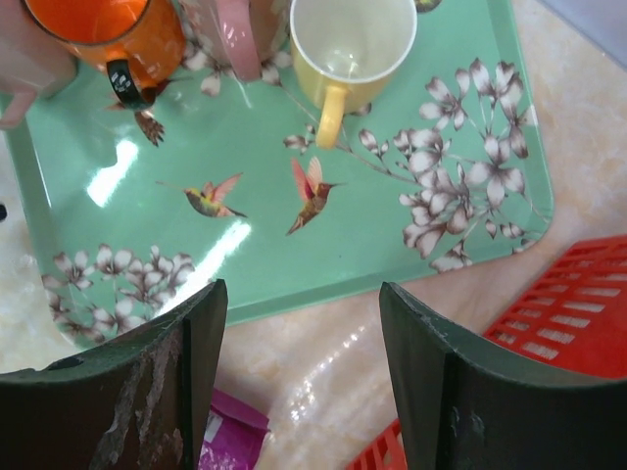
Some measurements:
1. how far away is the black handle at pixel (135, 100) from the camera in this shot
Give it in centimeters.
27.2 cm.
2. How far left or right of the fingertips is the floral mug at pixel (240, 33) in centimeters?
Left by 4.0 cm.
3. Tell me the gap between the fingertips and the tray at pixel (434, 198). Give it in centimeters.
23.6 cm.
4. Tell me how much farther the gripper must advance to line up with the floral mug at pixel (240, 33). Give it in centimeters.
16.1 cm.
5. right of the claw: the purple packet at pixel (236, 431)?
No.
6. Where's the black handle at pixel (135, 100) relative to the claw, left or right?
Left.
7. Please tell me the depth of the purple packet at pixel (236, 431) as seen from the camera. Give it in centimeters.
29.0 cm.
